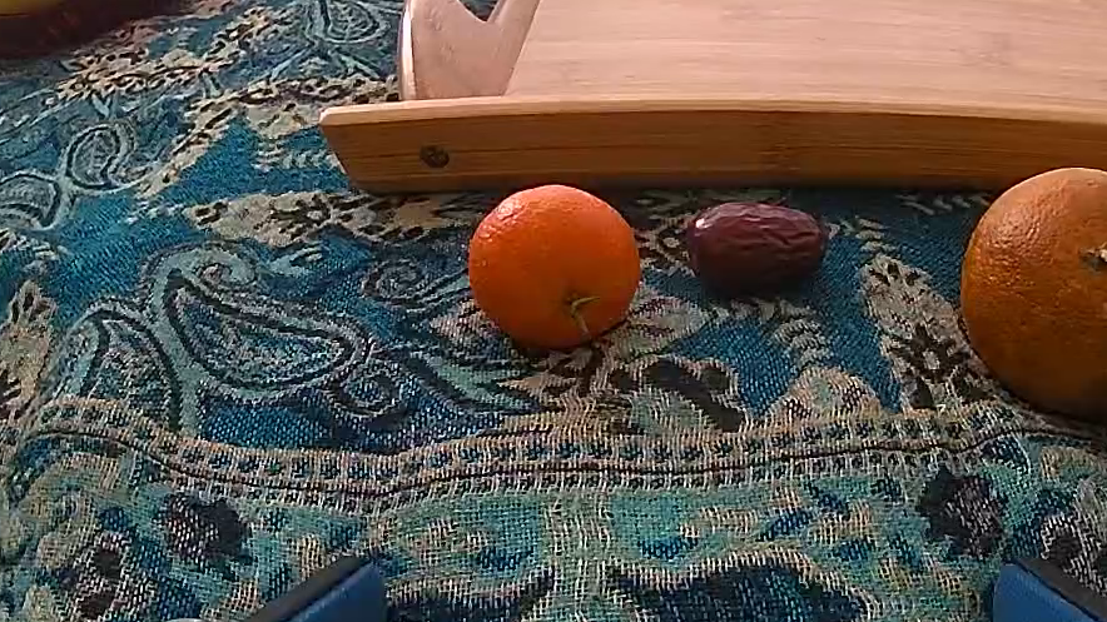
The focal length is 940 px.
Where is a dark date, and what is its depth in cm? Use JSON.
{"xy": [754, 243], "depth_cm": 20.7}
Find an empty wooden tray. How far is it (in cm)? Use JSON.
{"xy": [862, 19], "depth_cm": 35.0}
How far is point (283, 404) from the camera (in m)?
0.181
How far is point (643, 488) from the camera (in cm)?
16.7
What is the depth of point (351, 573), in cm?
12.7
